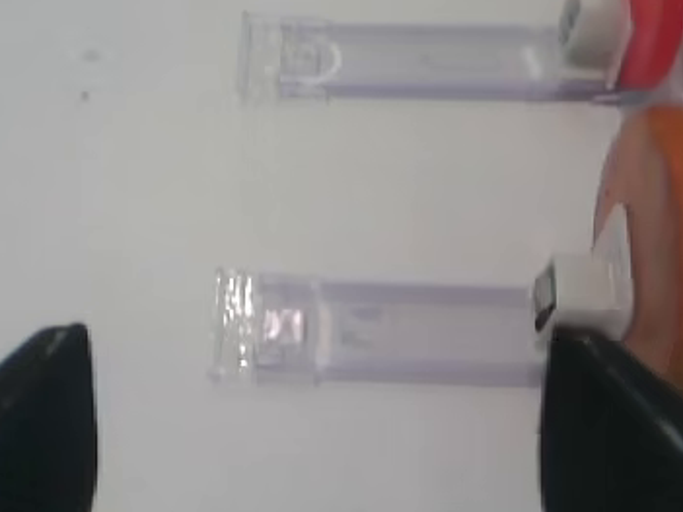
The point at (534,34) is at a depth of 38.6 cm.
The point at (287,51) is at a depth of 38.4 cm.
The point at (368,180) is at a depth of 35.9 cm.
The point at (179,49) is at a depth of 38.5 cm.
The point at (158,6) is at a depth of 39.4 cm.
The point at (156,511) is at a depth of 30.9 cm.
